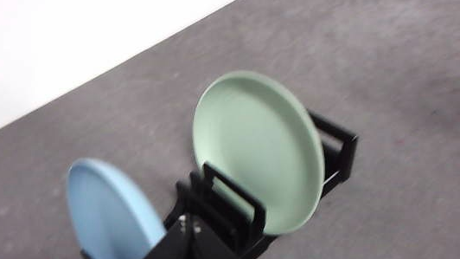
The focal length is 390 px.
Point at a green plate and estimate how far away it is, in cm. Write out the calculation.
Position in the image: (255, 132)
Edges: (206, 90), (316, 202)
Span in pixels = √((316 - 206)² + (202 - 90)²) = 157 px
Actual span ≈ 18.6 cm
Depth = focal length · actual span / span in pixels = 390 · 18.6 / 157 = 46.2 cm
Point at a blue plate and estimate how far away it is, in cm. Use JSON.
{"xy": [118, 227], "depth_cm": 43.5}
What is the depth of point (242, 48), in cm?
80.8
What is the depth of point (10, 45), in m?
0.682
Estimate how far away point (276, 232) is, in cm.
46.3
